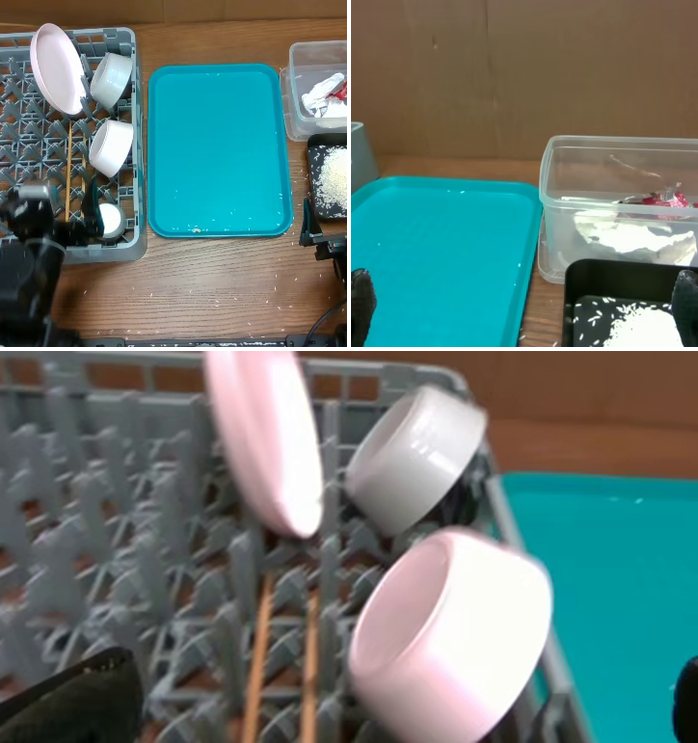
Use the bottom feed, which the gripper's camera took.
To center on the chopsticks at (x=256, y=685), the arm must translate left.
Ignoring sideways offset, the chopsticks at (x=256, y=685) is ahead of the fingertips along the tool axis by 170 millimetres.
